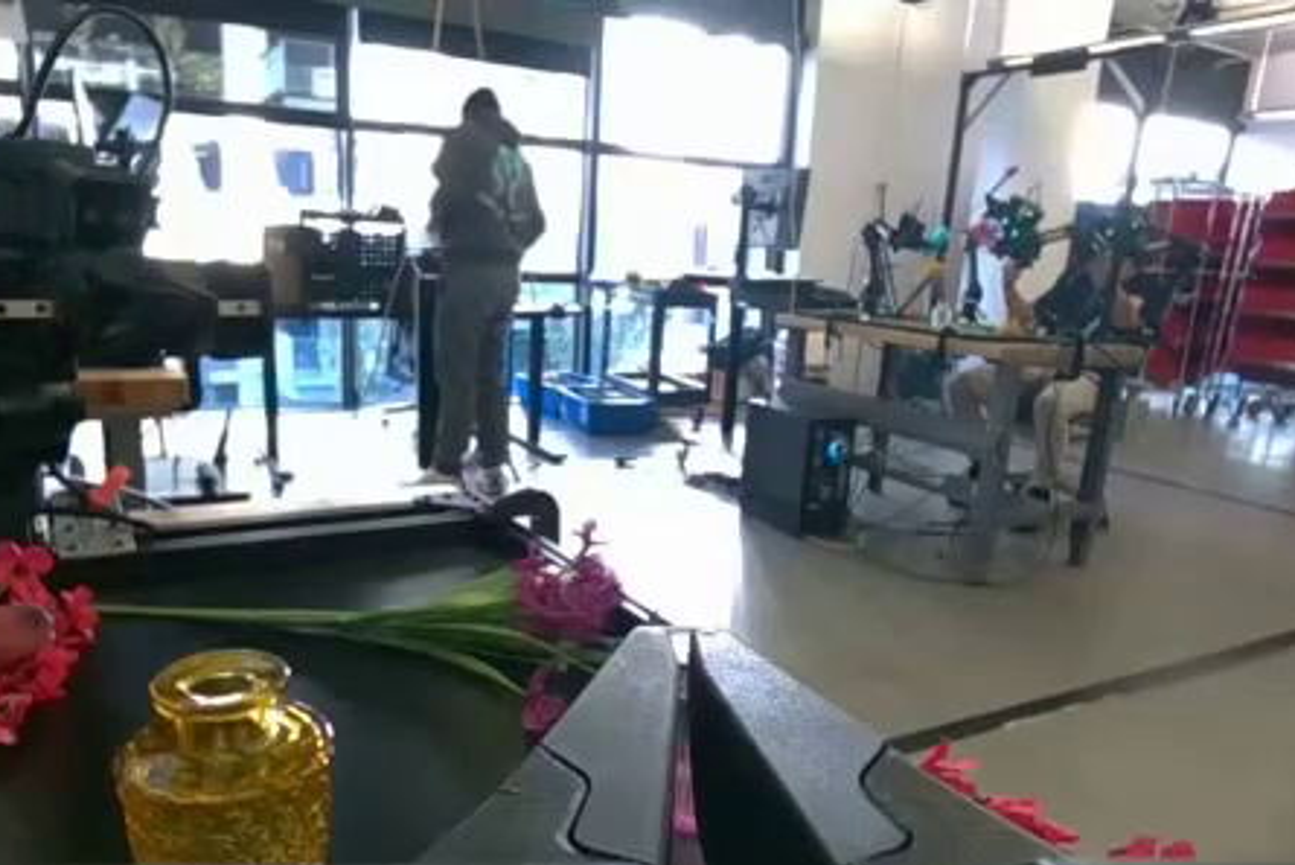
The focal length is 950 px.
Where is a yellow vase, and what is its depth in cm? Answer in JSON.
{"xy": [222, 770], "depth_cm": 32.8}
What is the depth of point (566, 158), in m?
5.137
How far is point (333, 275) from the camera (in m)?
3.965
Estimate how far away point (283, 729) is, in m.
0.346
